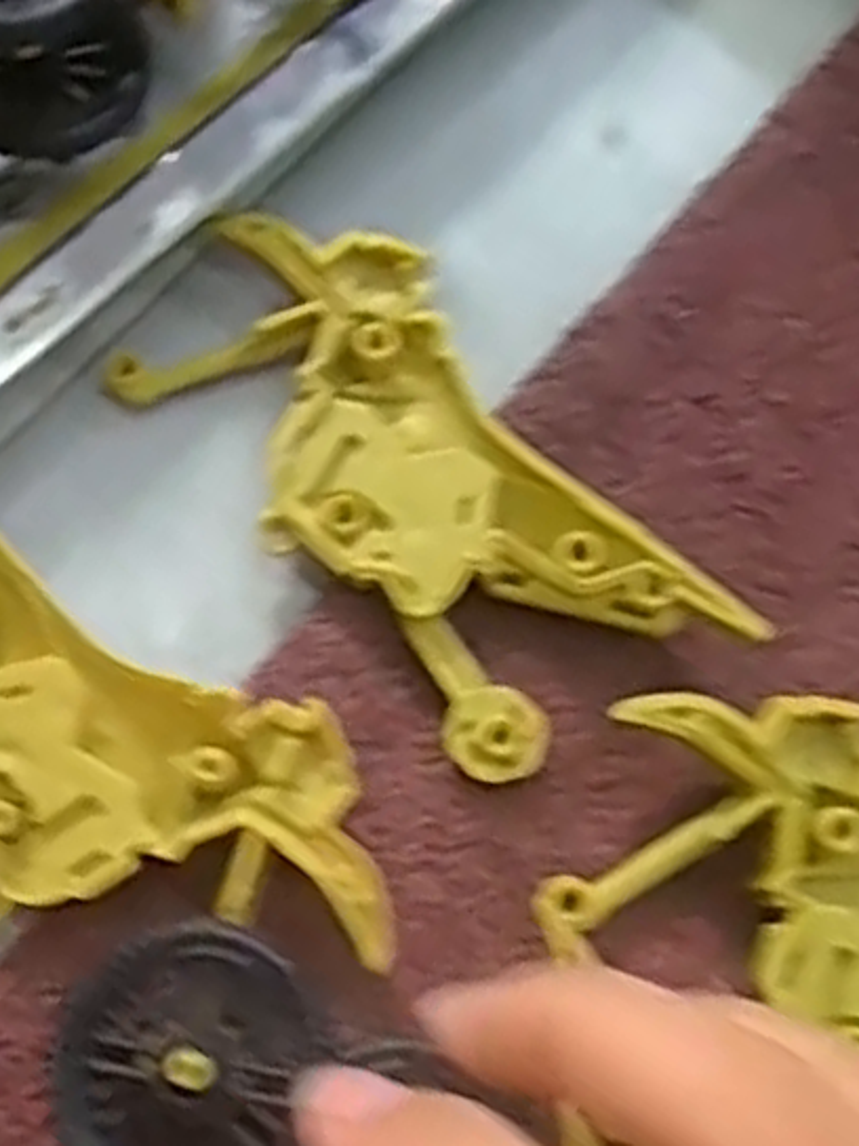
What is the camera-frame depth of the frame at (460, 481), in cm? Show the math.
Opposite edges: (106, 372), (773, 631)
Physical size across the line of sight ≈ 11.5 cm
Size in the image = √((773 - 106)² + (631 - 372)²) = 716 px
Focal length ≈ 1400 px
Depth = focal length · physical size / size in the image = 1400 · 11.5 / 716 = 22.5 cm
